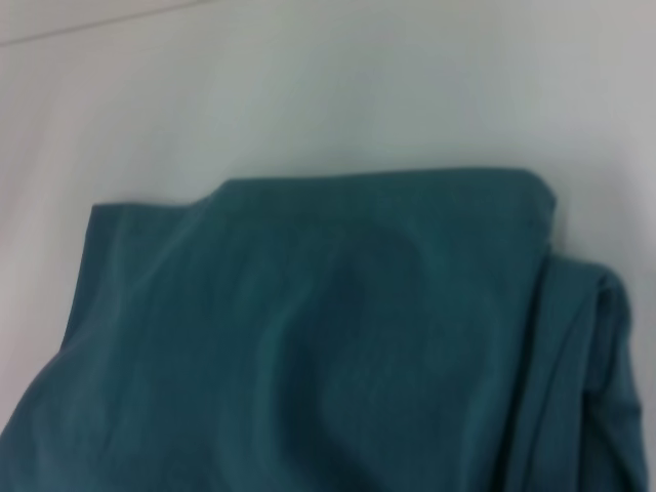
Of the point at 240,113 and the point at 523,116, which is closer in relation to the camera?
the point at 523,116

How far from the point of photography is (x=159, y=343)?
0.28 m

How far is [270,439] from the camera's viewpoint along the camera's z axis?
229 mm

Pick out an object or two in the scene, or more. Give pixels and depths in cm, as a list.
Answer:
- shirt (338, 339): 23.7 cm

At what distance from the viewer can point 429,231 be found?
0.24 m

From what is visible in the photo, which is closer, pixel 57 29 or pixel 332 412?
pixel 332 412

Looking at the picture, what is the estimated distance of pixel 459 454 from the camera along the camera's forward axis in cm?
20.1

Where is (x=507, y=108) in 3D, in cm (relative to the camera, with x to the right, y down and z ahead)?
(7.4, -6.0, 26.7)

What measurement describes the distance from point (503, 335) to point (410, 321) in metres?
0.04

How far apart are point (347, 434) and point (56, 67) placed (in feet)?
1.20

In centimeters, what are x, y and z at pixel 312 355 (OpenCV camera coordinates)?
(-0.8, 4.1, 23.8)

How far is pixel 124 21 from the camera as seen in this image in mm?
429

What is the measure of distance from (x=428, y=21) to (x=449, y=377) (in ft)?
0.59

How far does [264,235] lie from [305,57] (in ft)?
0.38

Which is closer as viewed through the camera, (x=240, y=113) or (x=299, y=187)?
(x=299, y=187)

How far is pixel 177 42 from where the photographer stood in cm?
39.3

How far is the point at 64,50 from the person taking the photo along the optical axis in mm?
454

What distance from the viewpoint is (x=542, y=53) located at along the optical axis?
267 mm
